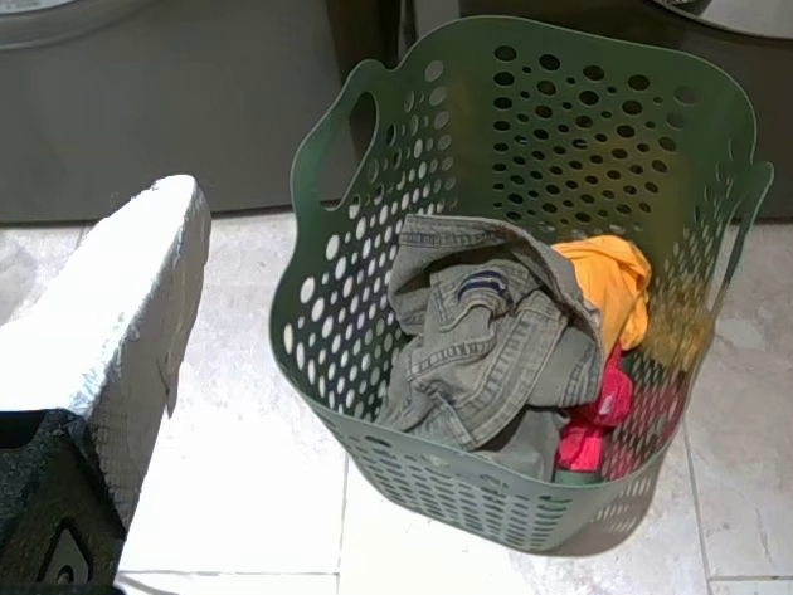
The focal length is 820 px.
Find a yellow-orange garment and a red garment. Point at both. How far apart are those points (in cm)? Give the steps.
Yellow-orange garment: pixel (612, 263), depth ≈ 80.6 cm
Red garment: pixel (596, 427), depth ≈ 77.6 cm
Offset across the image ≈ 15.7 cm
Depth offset = 80.6 − 77.6 = 3.0 cm
Straight-line distance = √(offset across the image² + depth offset²) = √(15.7² + 3.0²) = 16.0 cm
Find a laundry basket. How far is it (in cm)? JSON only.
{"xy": [562, 131], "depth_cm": 78.3}
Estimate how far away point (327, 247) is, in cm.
60.8
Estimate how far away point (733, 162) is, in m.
0.652
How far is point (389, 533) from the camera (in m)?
0.765
